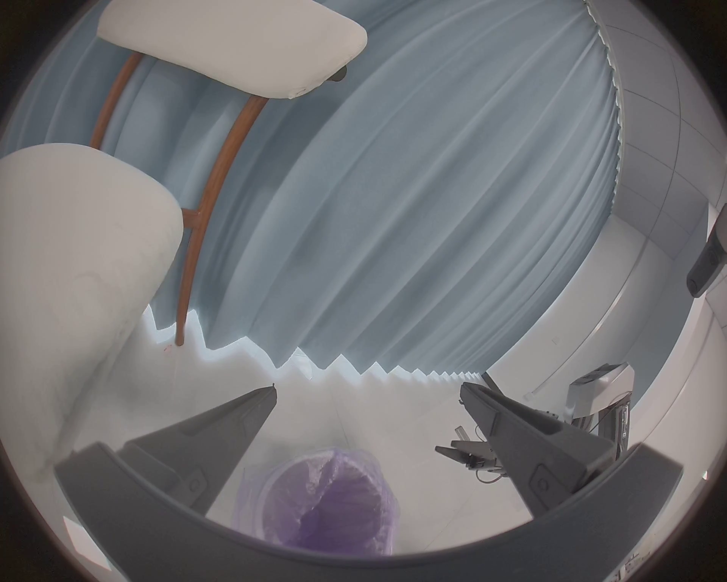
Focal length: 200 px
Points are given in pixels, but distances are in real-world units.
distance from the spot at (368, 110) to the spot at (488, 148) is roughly 368mm
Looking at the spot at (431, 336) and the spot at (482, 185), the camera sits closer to the spot at (482, 185).
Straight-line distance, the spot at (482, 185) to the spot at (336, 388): 834mm.
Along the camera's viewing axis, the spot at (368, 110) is 291mm out.
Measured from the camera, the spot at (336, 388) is 703mm away.
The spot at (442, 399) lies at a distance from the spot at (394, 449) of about 657mm.
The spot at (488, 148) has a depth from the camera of 415mm.
